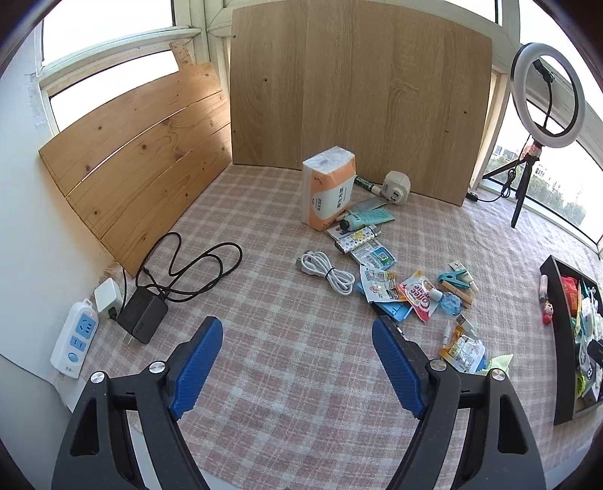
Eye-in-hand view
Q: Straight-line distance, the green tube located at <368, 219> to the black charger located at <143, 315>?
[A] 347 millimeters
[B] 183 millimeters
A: [A] 347 millimeters
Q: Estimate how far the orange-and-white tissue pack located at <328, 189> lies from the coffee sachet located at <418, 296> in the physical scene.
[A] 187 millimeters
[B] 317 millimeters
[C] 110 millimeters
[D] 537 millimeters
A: [A] 187 millimeters
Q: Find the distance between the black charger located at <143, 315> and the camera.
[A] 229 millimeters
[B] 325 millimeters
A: [A] 229 millimeters
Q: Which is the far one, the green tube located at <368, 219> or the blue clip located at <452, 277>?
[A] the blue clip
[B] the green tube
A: [B] the green tube
